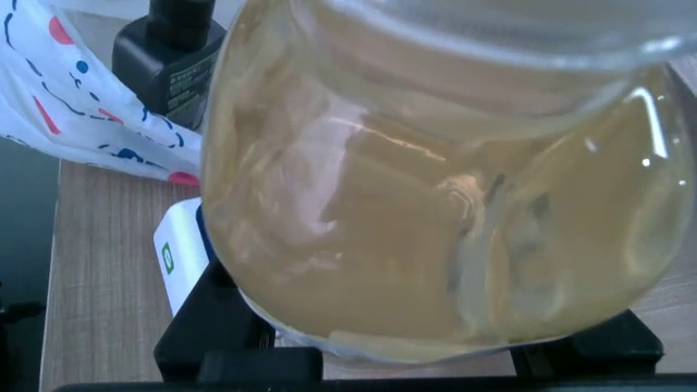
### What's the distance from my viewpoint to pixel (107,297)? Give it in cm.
The camera is 22.4 centimetres from pixel (107,297).

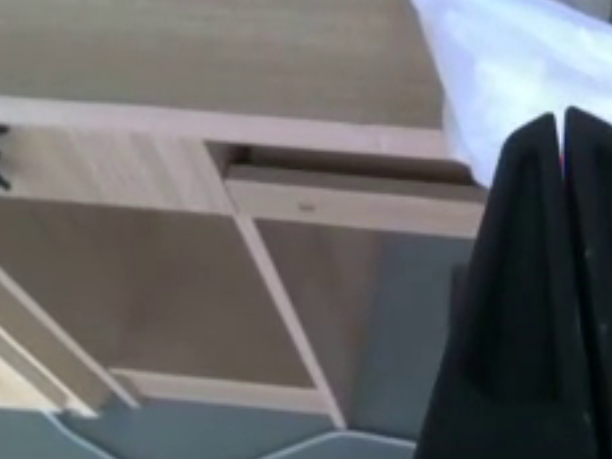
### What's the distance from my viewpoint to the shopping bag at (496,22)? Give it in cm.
The camera is 42.5 centimetres from the shopping bag at (496,22).

